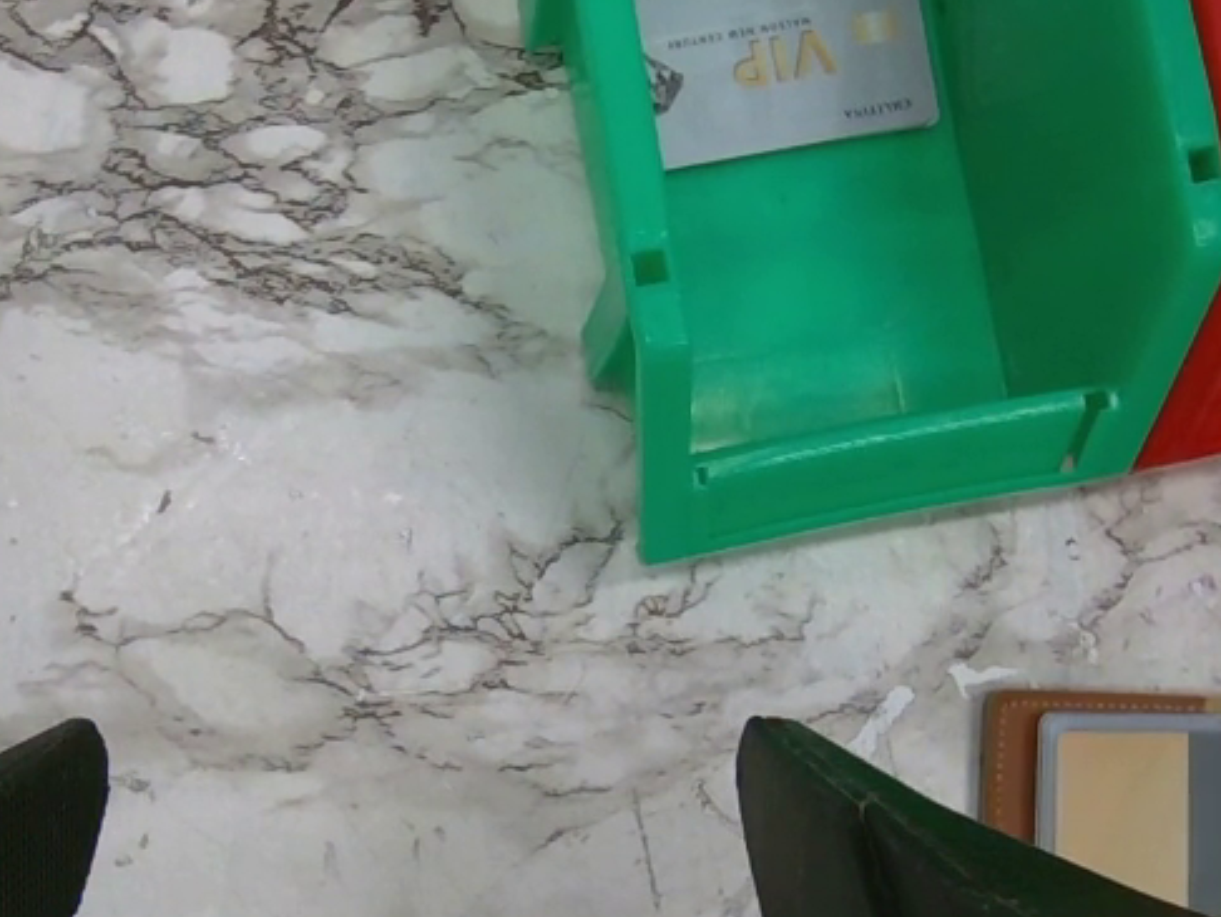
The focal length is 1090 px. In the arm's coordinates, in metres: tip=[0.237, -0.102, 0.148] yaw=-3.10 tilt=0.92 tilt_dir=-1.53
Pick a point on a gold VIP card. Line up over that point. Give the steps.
Gold VIP card: pixel (787, 66)
Spot straight below the gripper: (440, 699)
Gap right in the image ≈ 0.090 m
Gap up in the image ≈ 0.165 m
Image right, in the arm's axes = (cos(yaw), sin(yaw)) = (cos(-3.10), sin(-3.10)) = (-0.999, -0.042)
Image up, in the arm's axes = (-sin(yaw), cos(yaw)) = (0.042, -0.999)
Move = gap right × image right + gap up × image up = 0.090 × (-0.999, -0.042) + 0.165 × (0.042, -0.999) = (-0.083, -0.169) m
New position = tip + move = (0.237, -0.102) + (-0.083, -0.169) = (0.154, -0.271) m
Length of the move = √((-0.083)² + (-0.169)²) = 0.188 m
Lined up before the move (within 0.02 m)? 0.188 ≥ 0.02, so no
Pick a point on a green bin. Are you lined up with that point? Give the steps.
Green bin: pixel (898, 315)
Spot straight below the gripper: (440, 699)
Gap right in the image ≈ 0.120 m
Gap up in the image ≈ 0.101 m
Image right, in the arm's axes = (cos(yaw), sin(yaw)) = (cos(-3.10), sin(-3.10)) = (-0.999, -0.042)
Image up, in the arm's axes = (-sin(yaw), cos(yaw)) = (0.042, -0.999)
Move = gap right × image right + gap up × image up = 0.120 × (-0.999, -0.042) + 0.101 × (0.042, -0.999) = (-0.116, -0.106) m
New position = tip + move = (0.237, -0.102) + (-0.116, -0.106) = (0.121, -0.208) m
Length of the move = √((-0.116)² + (-0.106)²) = 0.157 m
Lined up (within 0.02 m)? 0.157 ≥ 0.02, so no
